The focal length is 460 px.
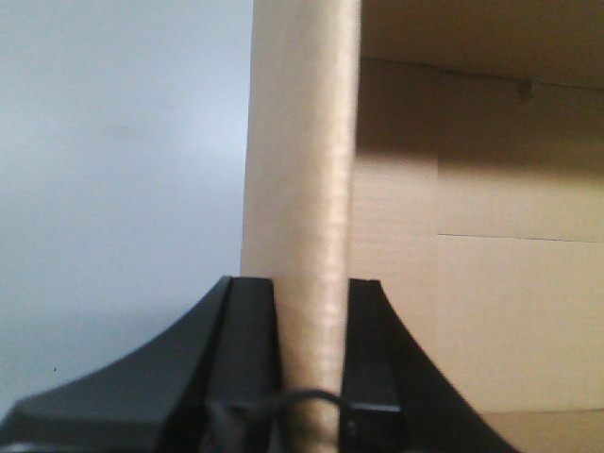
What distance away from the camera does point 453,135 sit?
0.354m

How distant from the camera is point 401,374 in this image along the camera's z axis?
0.256ft

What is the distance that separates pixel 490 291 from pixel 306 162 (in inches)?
11.44

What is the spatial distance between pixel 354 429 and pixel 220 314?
3.6cm

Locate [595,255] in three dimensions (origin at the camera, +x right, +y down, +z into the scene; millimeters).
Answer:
(235, 38, 360)

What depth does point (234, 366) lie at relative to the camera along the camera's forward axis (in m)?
0.081

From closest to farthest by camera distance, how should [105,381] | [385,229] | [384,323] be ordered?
[105,381] → [384,323] → [385,229]

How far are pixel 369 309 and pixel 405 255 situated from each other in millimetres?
247

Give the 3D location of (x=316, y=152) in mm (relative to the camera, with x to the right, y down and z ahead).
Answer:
(5, -11, 92)

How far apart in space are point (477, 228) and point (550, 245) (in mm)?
68

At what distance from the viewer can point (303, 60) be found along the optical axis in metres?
0.104

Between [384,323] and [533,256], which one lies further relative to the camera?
[533,256]

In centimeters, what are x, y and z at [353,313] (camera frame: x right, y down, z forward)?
(1.3, 2.2, 9.4)

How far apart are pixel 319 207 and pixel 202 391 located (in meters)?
0.038

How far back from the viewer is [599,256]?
34.1 cm

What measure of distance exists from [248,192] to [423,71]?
213mm

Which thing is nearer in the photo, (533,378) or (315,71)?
(315,71)

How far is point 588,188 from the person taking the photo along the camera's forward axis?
1.246ft

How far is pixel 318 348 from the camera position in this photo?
83 mm

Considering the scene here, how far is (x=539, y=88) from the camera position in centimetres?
36.8

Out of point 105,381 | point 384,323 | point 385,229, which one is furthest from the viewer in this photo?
point 385,229

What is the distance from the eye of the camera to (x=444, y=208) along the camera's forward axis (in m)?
0.342

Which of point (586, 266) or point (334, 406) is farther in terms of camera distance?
point (586, 266)
